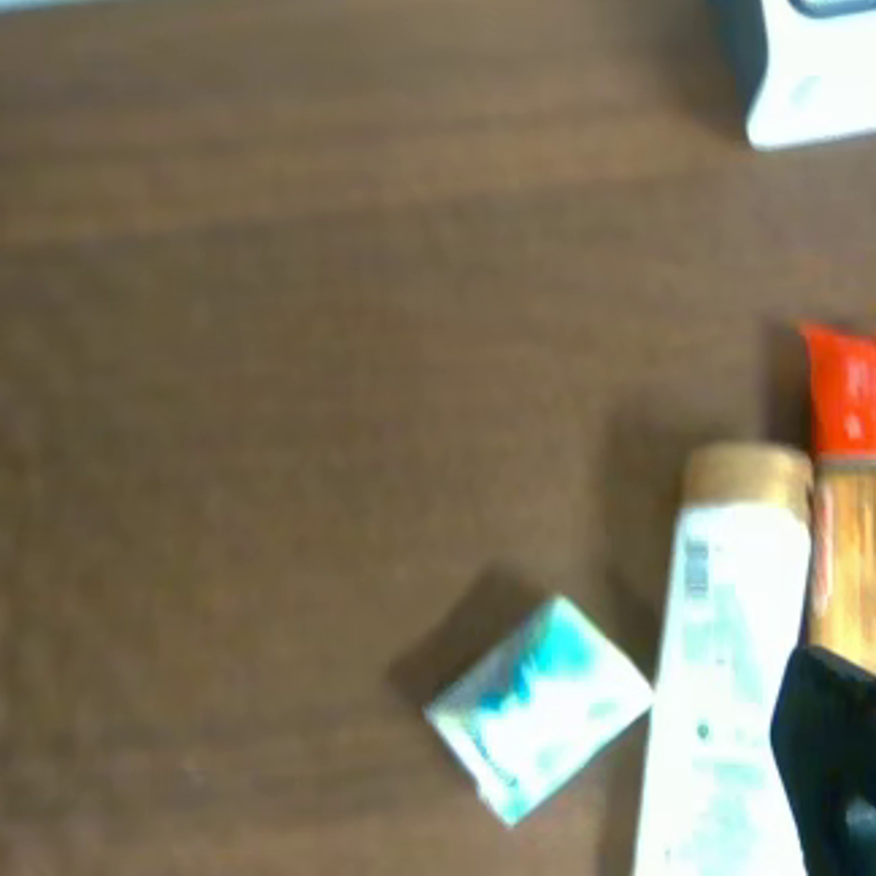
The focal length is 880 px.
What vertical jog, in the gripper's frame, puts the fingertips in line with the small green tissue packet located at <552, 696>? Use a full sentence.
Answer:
The up/down offset of the small green tissue packet located at <552, 696> from the tool axis, in the gripper frame, is 181mm down.
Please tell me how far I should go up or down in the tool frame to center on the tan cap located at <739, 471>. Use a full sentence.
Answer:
The TCP, moving up or down in the gripper's own frame to center on the tan cap located at <739, 471>, needs to go 110mm down.
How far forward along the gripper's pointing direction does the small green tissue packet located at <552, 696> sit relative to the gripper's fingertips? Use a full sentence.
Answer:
The gripper's remaining advance to be level with the small green tissue packet located at <552, 696> is 181mm.
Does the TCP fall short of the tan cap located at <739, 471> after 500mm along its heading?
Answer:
nope
